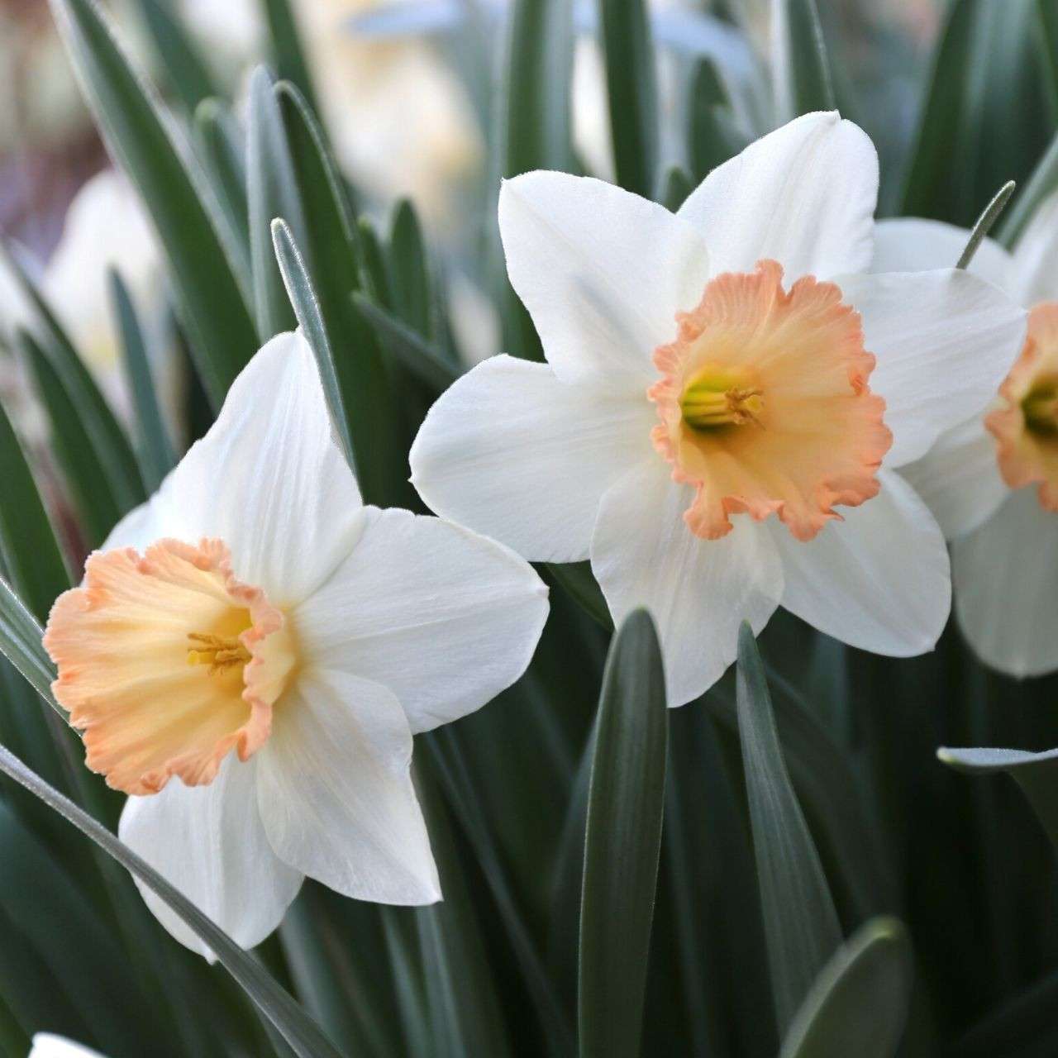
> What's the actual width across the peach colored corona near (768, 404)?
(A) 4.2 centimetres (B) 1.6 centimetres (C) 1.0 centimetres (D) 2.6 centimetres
A
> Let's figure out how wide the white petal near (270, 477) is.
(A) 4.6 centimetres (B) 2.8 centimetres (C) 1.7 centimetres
B
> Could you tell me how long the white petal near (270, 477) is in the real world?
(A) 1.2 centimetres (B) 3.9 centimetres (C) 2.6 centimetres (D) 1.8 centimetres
B
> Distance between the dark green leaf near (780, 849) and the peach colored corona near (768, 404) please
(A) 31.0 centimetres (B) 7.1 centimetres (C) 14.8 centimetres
B
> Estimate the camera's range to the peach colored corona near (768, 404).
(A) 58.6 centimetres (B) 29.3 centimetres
B
